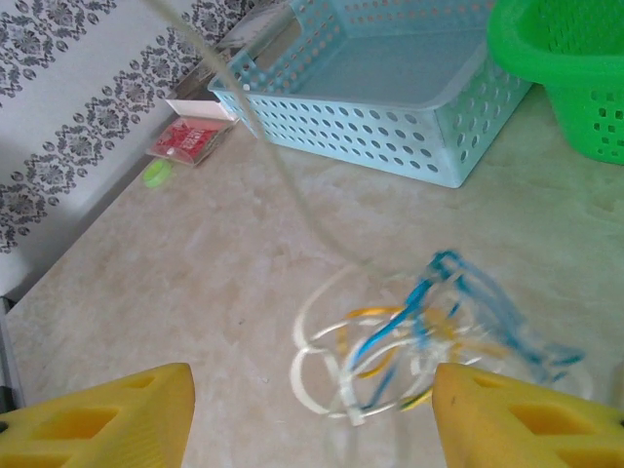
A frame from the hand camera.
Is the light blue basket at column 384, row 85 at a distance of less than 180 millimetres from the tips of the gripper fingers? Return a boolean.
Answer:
false
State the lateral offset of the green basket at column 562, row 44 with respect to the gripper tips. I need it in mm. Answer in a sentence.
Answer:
In the left-right direction, the green basket at column 562, row 44 is displaced from the claw by 154 millimetres right.
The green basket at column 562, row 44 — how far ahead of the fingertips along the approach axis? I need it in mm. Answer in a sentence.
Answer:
Along the tool axis, the green basket at column 562, row 44 sits beyond the tool tip by 193 millimetres.
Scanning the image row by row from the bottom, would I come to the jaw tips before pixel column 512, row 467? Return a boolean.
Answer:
False.
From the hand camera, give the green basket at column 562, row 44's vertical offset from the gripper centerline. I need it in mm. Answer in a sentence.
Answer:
Seen from the wrist camera, the green basket at column 562, row 44 sits off the gripper axis vertically, at 78 millimetres up.
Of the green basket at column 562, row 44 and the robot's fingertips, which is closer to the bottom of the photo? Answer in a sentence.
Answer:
The robot's fingertips are nearer the bottom of the photo than the green basket at column 562, row 44.
